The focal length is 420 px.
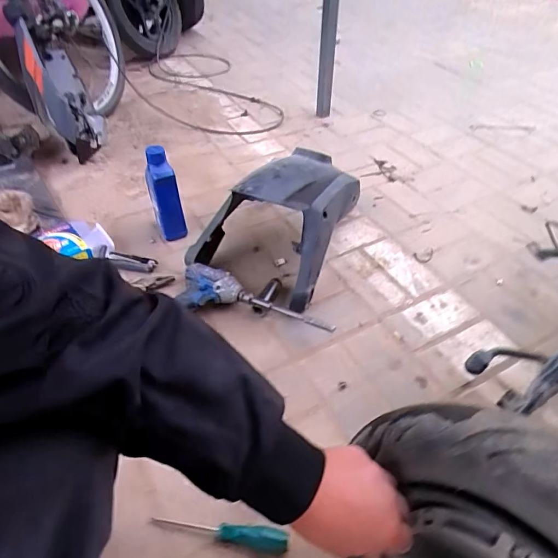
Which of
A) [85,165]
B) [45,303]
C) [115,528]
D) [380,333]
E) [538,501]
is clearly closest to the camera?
[45,303]

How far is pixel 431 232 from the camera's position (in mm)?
1008

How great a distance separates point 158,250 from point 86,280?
676 mm

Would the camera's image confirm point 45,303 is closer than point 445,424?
Yes

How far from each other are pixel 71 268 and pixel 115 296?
0.034m

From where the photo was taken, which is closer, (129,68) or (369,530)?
(369,530)

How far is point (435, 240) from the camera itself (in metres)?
0.989

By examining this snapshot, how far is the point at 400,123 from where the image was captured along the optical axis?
55.59 inches

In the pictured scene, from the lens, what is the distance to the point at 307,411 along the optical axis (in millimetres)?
703

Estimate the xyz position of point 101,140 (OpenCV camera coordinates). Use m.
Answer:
(-0.474, -0.370, 1.115)

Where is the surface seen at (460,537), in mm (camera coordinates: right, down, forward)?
(153, 218, 352)

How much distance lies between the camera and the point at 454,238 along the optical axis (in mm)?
996

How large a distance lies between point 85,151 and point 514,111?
4.801 feet

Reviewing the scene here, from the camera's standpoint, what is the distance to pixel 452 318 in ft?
2.714

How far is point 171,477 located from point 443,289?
0.639 meters

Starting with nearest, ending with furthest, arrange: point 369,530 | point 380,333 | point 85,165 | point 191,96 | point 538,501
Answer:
1. point 538,501
2. point 369,530
3. point 380,333
4. point 85,165
5. point 191,96

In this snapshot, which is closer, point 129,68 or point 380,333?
point 380,333

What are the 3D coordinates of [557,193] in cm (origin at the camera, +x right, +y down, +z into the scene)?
(74.6, -22.9, 111.8)

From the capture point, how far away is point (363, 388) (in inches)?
28.73

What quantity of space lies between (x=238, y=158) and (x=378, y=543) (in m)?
1.002

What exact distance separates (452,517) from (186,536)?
364 millimetres

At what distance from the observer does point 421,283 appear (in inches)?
35.27

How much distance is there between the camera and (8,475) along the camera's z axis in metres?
0.237
